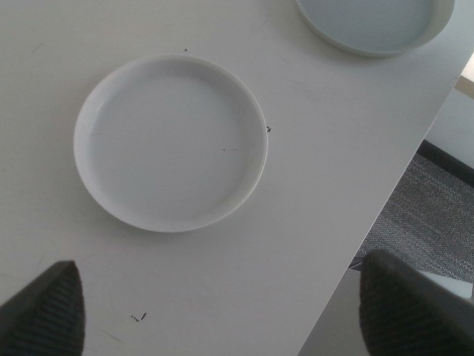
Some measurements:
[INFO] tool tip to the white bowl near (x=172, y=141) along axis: 31.2cm.
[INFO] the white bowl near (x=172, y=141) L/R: Left.
